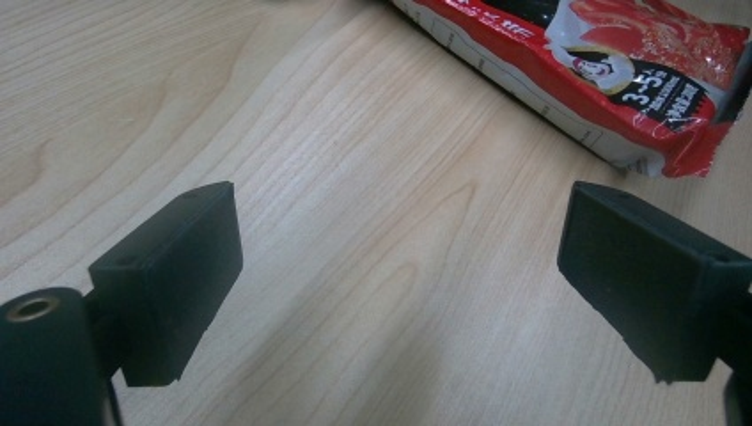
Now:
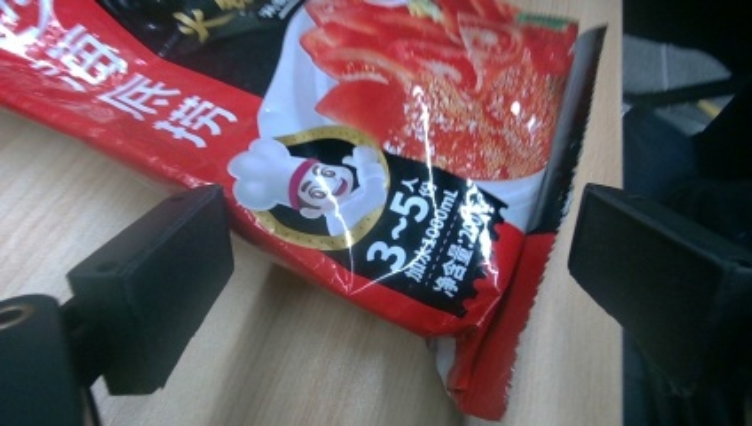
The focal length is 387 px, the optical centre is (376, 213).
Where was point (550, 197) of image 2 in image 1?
[730, 107]
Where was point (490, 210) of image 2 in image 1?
[699, 90]
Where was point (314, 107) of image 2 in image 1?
[579, 37]
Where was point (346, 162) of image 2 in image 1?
[604, 61]
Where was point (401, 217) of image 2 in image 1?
[644, 84]
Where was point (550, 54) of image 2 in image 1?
[731, 38]
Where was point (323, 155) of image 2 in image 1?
[588, 57]
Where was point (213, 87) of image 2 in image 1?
[518, 19]
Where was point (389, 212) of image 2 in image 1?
[635, 82]
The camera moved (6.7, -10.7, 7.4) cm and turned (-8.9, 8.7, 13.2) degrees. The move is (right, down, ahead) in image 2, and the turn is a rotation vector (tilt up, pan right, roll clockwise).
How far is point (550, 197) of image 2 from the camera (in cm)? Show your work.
Match in image 1: (730, 107)
Lens distortion: small
With the camera's turn undone = (730, 107) rotated by (8.9, -8.7, -13.2) degrees = (617, -14)
Shift in y = -14 - 197 = -211 px
Pixels from centre = -14 - 213 = -227 px
Depth = (focal length * move down - pixels from centre * move ahead) / shift = (387 * (-10.7) - (-227) * 7.4) / (-211) = (-4140.9 - (-1679.8)) / (-211) = -2461.1 / (-211) = 11.7 cm
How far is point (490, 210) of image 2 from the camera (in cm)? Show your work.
Match in image 1: (699, 90)
Lens distortion: small
With the camera's turn undone = (699, 90) rotated by (8.9, -8.7, -13.2) degrees = (589, -27)
Shift in y = -27 - 210 = -237 px
Pixels from centre = -27 - 213 = -240 px
Depth = (focal length * move down - pixels from centre * move ahead) / shift = (387 * (-10.7) - (-240) * 7.4) / (-237) = (-4140.9 - (-1776)) / (-237) = -2364.9 / (-237) = 10.0 cm
